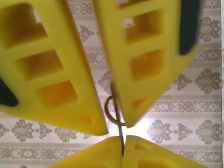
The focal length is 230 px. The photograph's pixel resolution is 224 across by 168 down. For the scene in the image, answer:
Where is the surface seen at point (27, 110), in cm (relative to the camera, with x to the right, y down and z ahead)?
(-2.3, 0.7, 6.4)

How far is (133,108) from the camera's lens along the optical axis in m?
0.075

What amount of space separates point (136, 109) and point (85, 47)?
0.597 meters

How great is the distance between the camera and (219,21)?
596 millimetres

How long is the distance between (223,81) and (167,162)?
0.558 metres

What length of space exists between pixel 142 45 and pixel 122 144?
4.1cm

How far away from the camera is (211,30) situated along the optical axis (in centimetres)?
60.2

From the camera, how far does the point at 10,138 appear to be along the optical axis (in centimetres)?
71.5

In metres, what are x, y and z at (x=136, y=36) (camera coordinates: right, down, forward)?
(0.006, -0.013, 0.060)

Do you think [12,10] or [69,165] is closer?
[12,10]

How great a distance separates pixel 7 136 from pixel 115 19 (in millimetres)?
758

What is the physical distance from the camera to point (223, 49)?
0.548m

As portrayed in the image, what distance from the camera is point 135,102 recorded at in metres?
0.074

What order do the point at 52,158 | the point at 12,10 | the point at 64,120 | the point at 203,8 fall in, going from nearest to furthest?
the point at 12,10 → the point at 64,120 → the point at 203,8 → the point at 52,158

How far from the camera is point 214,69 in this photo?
613 mm

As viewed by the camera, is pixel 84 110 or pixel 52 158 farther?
pixel 52 158

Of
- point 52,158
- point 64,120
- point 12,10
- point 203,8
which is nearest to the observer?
point 12,10

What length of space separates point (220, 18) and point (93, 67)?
377mm

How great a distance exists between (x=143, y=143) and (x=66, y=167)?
0.094 ft

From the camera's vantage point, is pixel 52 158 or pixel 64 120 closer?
pixel 64 120

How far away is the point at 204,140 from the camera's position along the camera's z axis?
0.639 metres

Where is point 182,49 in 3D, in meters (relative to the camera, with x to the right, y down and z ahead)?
(0.019, -0.009, 0.062)

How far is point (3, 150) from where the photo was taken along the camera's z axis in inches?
28.43
